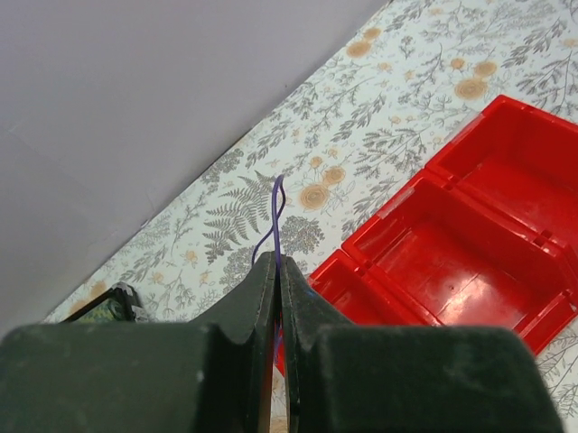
Q: Compare the spot at pixel 149,174 with the spot at pixel 388,267: which one is closer to the camera?
A: spot at pixel 388,267
Q: Give an estimate of the distance between the spot at pixel 404,159 and the spot at pixel 234,87. (in millimeters)
A: 268
Q: does the spot at pixel 38,86 sit further than 200 mm away from the lens
(Y/N)
A: Y
Q: So how far is the spot at pixel 450,124 from the spot at pixel 38,86 (millimeters)?
A: 491
Q: Next, the distance between the spot at pixel 350,163 and the spot at pixel 149,174. (in millimeters)
A: 291
Q: how far away is the spot at pixel 404,159 from the camera in this shot
(in millimeters)
A: 465
Q: How far does the camera sit from the spot at pixel 450,124 (millimeters)?
A: 467
